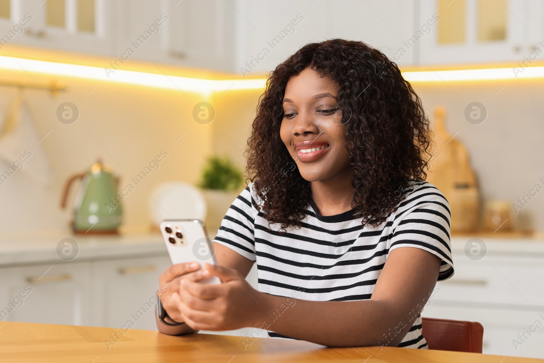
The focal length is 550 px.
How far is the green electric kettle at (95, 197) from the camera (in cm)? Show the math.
Endpoints: (98, 160), (98, 233)
Actual size ≈ 31.1 cm
Size in pixels = 233 - 160 = 73 px
Depth = focal length · actual size / size in pixels = 550 · 31.1 / 73 = 234.3 cm
